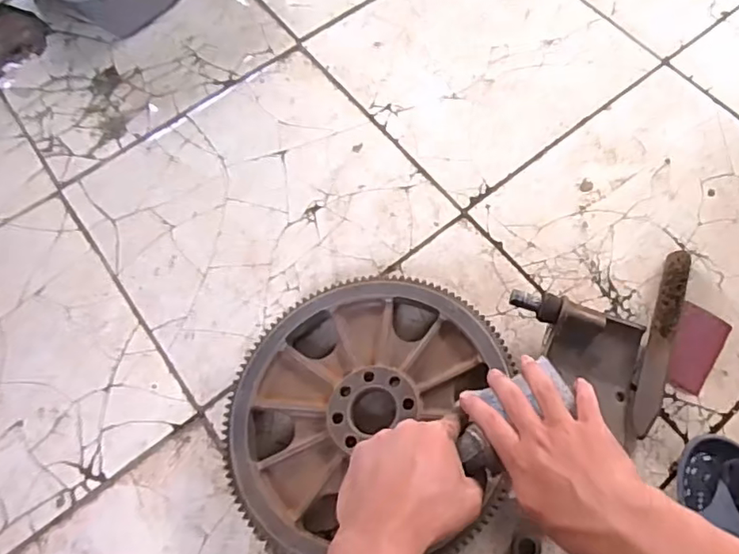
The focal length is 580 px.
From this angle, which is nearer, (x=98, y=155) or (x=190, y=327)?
(x=190, y=327)

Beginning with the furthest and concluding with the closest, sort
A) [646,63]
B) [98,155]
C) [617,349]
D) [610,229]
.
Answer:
[98,155] > [646,63] > [610,229] > [617,349]

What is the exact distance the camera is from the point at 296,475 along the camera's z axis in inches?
25.89

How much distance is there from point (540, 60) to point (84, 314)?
28.34 inches

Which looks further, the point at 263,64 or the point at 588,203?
the point at 263,64

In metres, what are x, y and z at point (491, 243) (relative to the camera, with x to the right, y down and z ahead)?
(0.166, -0.045, 0.761)

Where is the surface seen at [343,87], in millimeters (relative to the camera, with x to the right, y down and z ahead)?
(-32, -287, 893)

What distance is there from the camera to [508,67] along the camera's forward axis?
852 mm

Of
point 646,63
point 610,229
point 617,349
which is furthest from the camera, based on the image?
point 646,63

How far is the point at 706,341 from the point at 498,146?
37.9 centimetres

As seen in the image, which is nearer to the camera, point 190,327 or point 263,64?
point 190,327

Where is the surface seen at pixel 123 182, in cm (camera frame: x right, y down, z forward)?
(-33.5, -13.5, 89.7)

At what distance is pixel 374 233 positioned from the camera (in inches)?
31.10

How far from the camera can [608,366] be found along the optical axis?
2.163 feet

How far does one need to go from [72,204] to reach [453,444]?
2.281ft

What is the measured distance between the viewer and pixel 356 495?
1.333 ft

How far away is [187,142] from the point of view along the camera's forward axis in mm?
901

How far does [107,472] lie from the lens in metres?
0.740

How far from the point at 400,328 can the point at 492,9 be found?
53.9 cm

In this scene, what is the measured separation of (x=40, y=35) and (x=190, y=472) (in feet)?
2.415

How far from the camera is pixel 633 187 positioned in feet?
2.459

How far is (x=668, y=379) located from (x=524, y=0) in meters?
0.633

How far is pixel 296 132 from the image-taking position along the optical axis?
87.5 cm
